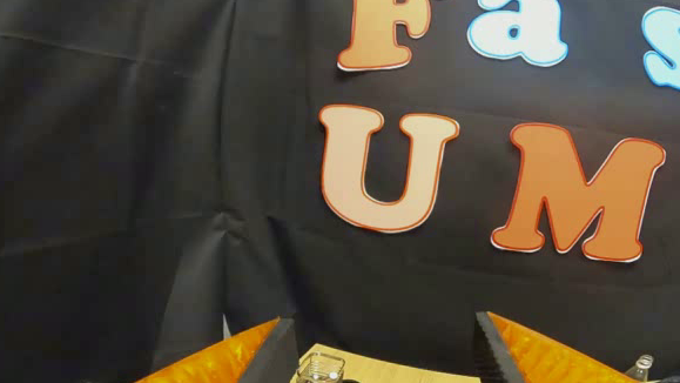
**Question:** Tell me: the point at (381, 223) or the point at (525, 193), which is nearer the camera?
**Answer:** Checking the point at (381, 223) against the point at (525, 193), the one with less depth is the point at (525, 193).

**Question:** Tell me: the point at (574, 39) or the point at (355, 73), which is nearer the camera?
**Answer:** Checking the point at (574, 39) against the point at (355, 73), the one with less depth is the point at (574, 39).

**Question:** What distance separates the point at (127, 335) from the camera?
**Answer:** In camera coordinates, the point at (127, 335) has a depth of 68.5cm.

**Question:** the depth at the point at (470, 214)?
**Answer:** The range from the camera to the point at (470, 214) is 80.4cm.

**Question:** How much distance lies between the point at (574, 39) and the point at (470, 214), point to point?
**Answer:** Between the point at (574, 39) and the point at (470, 214), the distance is 52.3cm.

